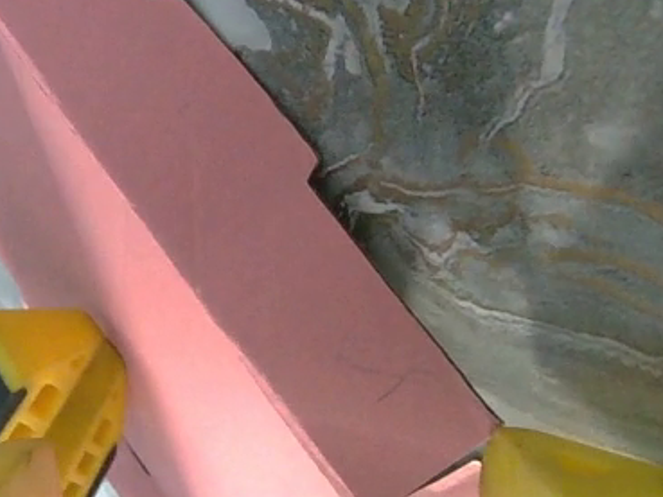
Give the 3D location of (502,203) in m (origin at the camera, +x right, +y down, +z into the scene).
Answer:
(0.019, -0.005, 0.082)

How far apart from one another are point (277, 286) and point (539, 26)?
5.6cm

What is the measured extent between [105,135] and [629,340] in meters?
0.084

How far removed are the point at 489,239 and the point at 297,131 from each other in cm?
3.4

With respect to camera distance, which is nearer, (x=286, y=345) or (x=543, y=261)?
(x=543, y=261)

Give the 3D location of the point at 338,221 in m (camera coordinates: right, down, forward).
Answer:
(0.001, -0.004, 0.108)

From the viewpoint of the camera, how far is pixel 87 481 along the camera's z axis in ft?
0.800

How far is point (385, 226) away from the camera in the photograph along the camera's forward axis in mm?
100

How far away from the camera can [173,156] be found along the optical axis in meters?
0.111

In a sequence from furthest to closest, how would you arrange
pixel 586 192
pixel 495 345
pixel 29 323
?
pixel 29 323 > pixel 495 345 > pixel 586 192

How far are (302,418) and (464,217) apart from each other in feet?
0.136

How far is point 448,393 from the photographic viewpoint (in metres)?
0.103

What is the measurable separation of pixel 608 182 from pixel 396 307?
40 millimetres

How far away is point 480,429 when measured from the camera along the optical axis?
0.103m

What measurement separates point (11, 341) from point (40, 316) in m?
0.016

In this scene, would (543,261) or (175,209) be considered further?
(175,209)

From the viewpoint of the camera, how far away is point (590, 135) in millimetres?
70

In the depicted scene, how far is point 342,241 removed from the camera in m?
0.105

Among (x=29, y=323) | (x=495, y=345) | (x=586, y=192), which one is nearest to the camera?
(x=586, y=192)

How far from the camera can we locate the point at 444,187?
88 millimetres

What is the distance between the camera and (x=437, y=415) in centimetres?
10.4

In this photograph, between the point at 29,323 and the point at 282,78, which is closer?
the point at 282,78

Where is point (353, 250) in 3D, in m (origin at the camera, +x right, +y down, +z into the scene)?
(0.003, 0.000, 0.104)
